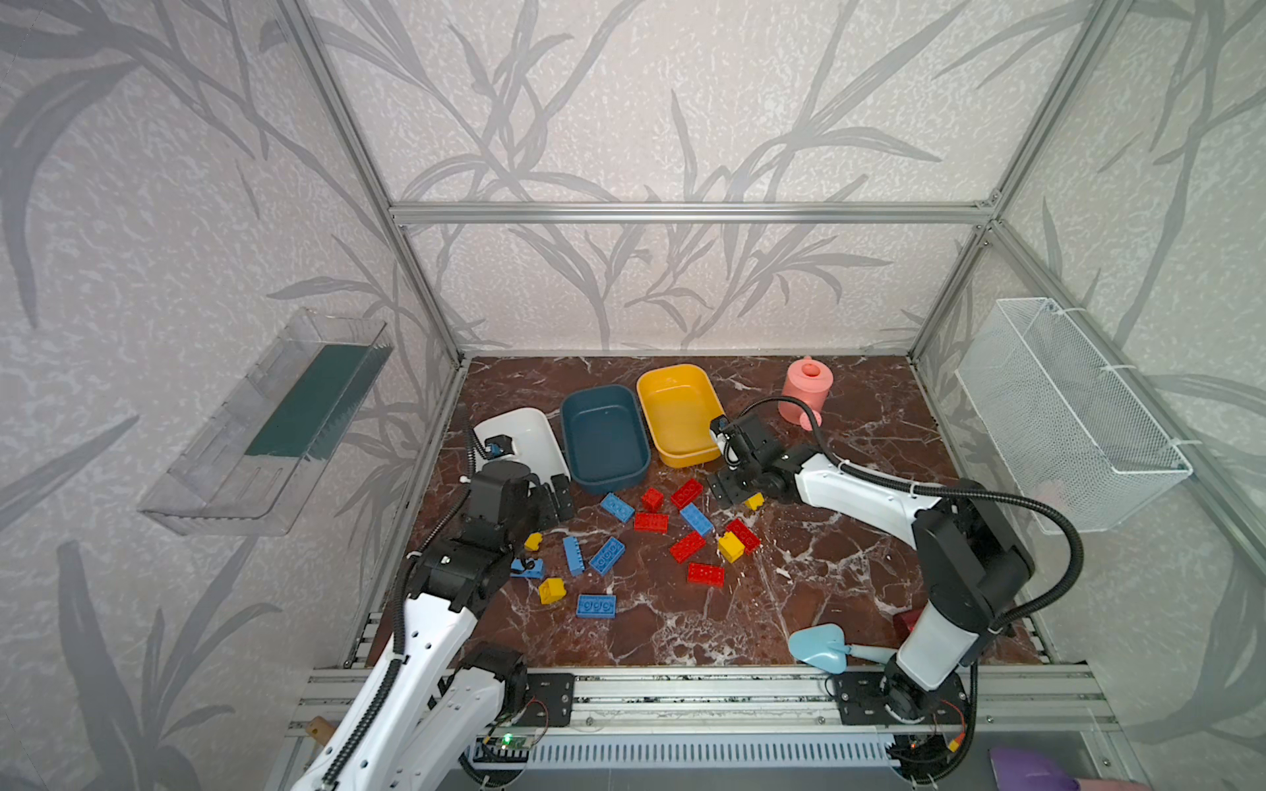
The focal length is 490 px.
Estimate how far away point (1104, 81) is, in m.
0.747
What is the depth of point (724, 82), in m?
0.809
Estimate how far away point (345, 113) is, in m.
0.809
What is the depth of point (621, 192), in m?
0.954
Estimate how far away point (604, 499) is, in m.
0.968
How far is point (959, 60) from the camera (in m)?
0.787
